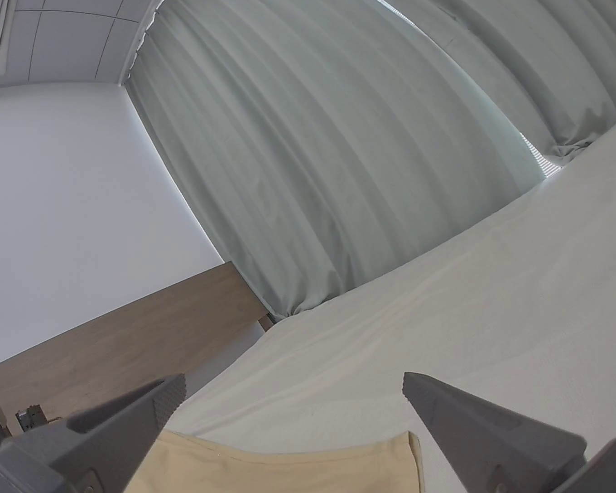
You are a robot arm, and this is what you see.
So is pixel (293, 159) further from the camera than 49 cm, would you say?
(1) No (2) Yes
2
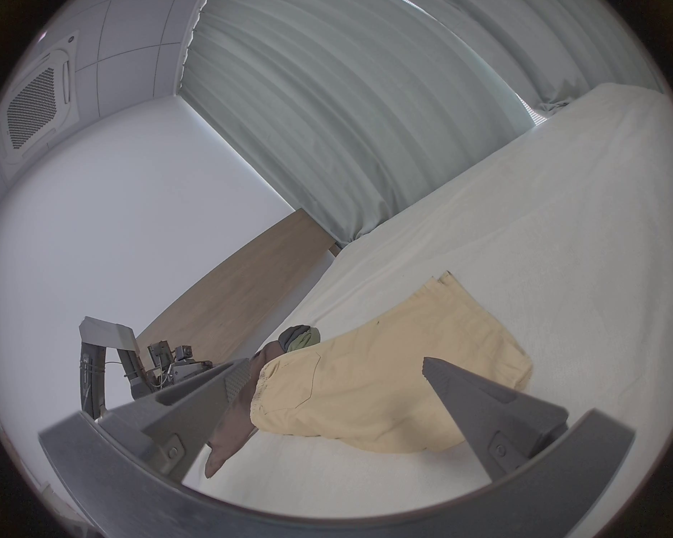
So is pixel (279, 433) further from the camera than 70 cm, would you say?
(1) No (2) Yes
1
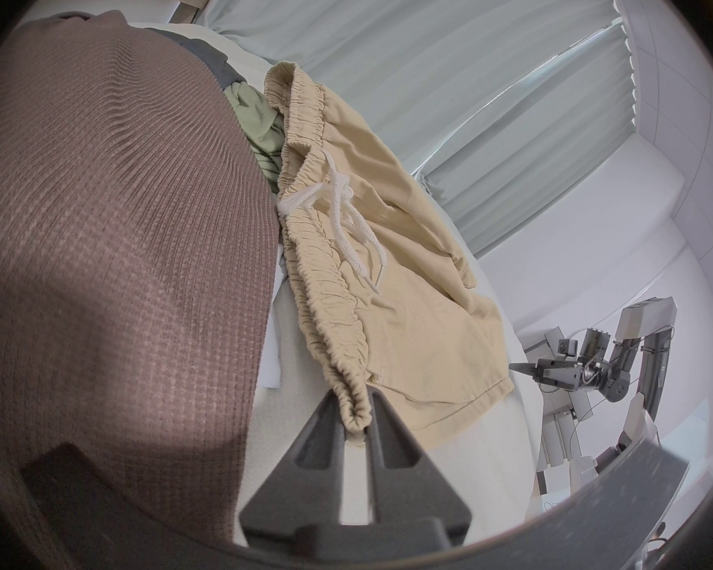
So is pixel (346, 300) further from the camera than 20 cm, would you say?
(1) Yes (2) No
2
